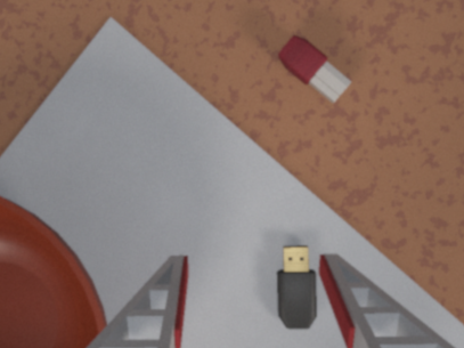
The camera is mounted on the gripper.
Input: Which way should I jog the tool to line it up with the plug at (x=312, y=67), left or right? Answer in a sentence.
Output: To grasp the plug at (x=312, y=67), the jaws have to slide right.
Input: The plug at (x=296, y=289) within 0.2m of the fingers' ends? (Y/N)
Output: Y
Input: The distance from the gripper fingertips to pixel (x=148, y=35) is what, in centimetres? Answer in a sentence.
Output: Distance from the claw tips to pixel (x=148, y=35) is estimated at 14.3cm.
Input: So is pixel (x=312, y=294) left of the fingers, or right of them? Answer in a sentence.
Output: With respect to the fingers, pixel (x=312, y=294) is located on the right.
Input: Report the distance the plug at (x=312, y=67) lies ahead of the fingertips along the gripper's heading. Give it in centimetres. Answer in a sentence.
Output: Measured along the approach axis, the fingertips are short of the plug at (x=312, y=67) by 9.4cm.
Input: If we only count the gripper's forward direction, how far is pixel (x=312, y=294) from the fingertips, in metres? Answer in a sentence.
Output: Counting only the direction the gripper points, pixel (x=312, y=294) is ahead of the jaw tips by 0.067m.
